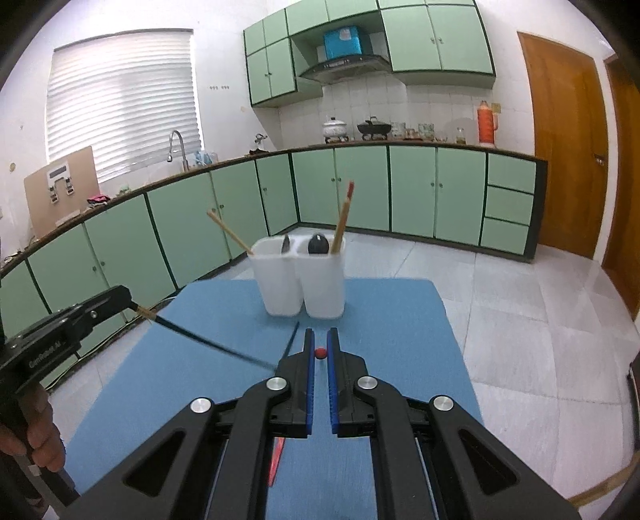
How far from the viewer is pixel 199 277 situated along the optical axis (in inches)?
62.81

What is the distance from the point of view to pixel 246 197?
5.934 ft

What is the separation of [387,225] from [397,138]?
28.54 inches

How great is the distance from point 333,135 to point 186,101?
4.681ft

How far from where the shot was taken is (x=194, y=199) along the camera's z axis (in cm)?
142.8

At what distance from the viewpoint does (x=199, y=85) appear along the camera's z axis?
5.223ft

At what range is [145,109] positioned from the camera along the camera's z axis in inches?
50.36

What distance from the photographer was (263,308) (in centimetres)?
45.9

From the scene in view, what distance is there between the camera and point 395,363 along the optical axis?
12.29 inches

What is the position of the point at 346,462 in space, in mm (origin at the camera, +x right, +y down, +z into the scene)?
(28, 198, 200)

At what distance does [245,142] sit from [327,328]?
248.3 centimetres

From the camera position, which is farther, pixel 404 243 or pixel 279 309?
pixel 404 243

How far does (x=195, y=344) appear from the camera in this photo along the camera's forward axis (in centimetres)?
38.0

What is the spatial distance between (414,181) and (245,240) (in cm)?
137.3

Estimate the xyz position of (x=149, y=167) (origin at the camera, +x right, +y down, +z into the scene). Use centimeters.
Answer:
(-138.0, -85.8, 150.1)

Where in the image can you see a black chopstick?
(208,342)

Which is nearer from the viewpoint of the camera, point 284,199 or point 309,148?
point 309,148

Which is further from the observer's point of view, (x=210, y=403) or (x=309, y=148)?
(x=309, y=148)
